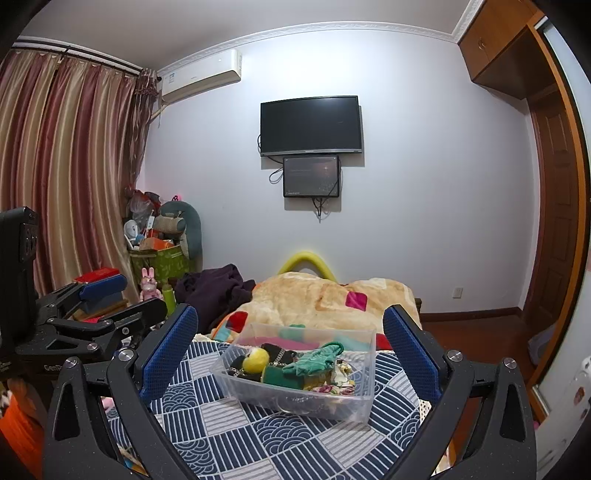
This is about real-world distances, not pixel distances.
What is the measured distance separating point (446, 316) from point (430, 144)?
135.1cm

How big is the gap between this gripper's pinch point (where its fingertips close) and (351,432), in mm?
269

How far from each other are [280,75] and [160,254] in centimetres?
165.8

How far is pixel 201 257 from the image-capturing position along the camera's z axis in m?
1.919

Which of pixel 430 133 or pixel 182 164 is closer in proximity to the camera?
pixel 430 133

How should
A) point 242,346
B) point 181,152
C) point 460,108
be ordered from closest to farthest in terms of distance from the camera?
point 242,346 < point 460,108 < point 181,152

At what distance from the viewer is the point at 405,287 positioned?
2.877ft

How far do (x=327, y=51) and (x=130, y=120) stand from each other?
188.7cm

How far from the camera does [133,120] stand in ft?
5.137

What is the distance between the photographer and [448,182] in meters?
1.308

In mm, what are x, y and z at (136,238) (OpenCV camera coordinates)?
(-1271, -56, 1604)

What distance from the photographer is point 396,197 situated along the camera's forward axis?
143.9 centimetres

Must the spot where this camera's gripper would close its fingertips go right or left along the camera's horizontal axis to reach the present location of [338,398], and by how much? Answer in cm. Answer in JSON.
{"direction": "right", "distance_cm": 6.2}

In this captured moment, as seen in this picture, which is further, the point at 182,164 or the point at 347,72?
the point at 182,164

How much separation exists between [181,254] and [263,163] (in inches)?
37.83

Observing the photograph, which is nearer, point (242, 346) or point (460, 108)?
point (242, 346)

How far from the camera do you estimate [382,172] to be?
4.692ft

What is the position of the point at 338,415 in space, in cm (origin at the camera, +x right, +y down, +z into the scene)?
(7.1, 24.3, 25.6)

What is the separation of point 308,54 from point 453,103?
1206mm

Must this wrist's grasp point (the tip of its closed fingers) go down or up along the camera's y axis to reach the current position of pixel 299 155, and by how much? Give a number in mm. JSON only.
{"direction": "up", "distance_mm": 659}

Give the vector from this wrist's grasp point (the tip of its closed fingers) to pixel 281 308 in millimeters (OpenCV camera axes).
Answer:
(-28, 200, 714)

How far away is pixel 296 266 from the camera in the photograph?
1.695 meters

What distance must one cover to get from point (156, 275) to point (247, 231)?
2.617 feet

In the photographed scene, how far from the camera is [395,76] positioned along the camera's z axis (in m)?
1.228

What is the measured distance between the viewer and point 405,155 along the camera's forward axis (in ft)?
4.457

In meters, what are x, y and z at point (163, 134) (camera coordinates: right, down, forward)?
(-1.230, -1.082, 1.801)

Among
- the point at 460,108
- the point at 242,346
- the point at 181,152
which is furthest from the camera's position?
the point at 181,152
